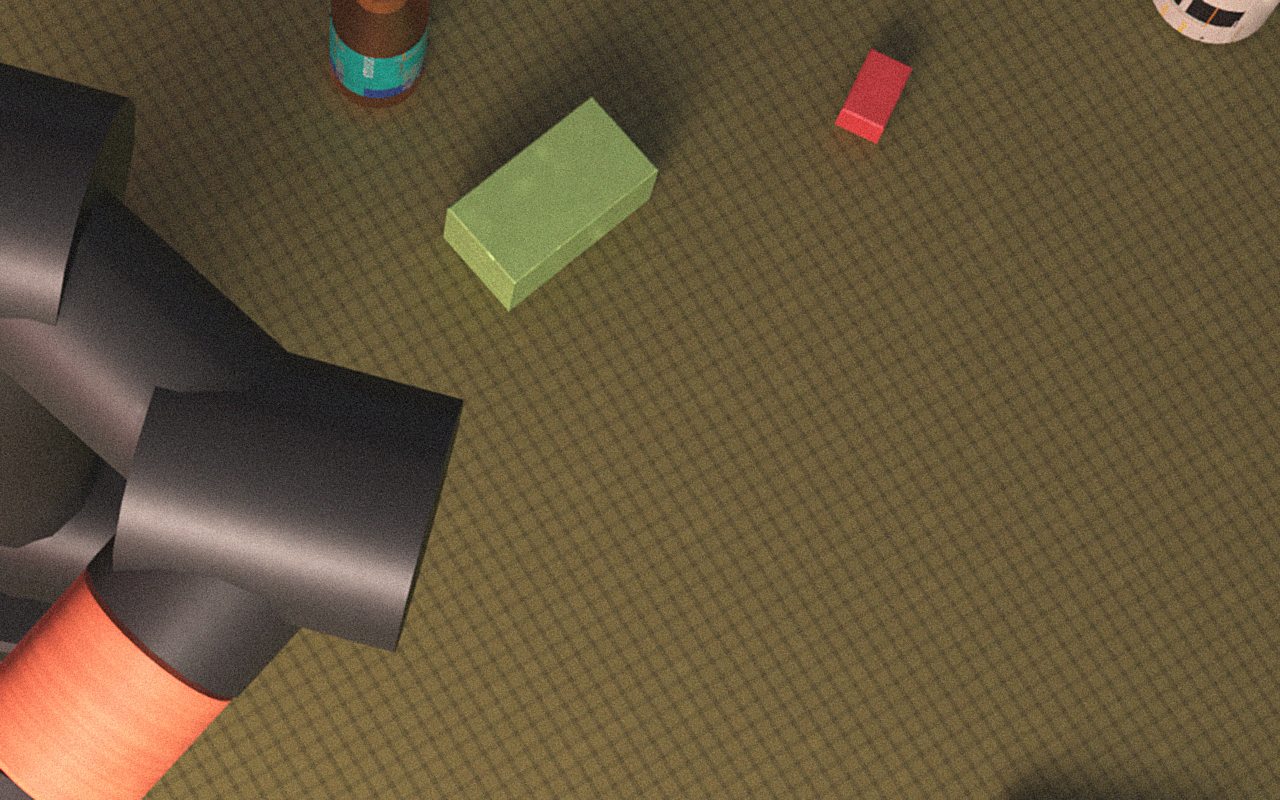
1. the block located at (549, 203) further than 0.8 m from cam
Write 1 for yes and 0 for no.
1
2. What's the depth of the surface at (607, 239) in this frame? Reply in plain English.
Somewhere near 1.65 m.
3. How far off is the block located at (549, 203) from the surface at (17, 616)? Reply in plain English.
0.34 m or so.
4. Please estimate how far the surface at (232, 282) lies from the surface at (607, 239). Reply in plain English.
About 0.20 m apart.
5. What is the Euclidean distance between the surface at (430, 543) and the surface at (1221, 398)? Reply in plain English.
I get 0.43 m.
6. Tell me how far into the scene the surface at (718, 183) sits, measured from the camera. Reply in plain English.
Somewhere near 1.67 m.
7. how far the surface at (419, 53) from the surface at (718, 183)
Reply in plain English.
Roughly 0.18 m in a straight line.
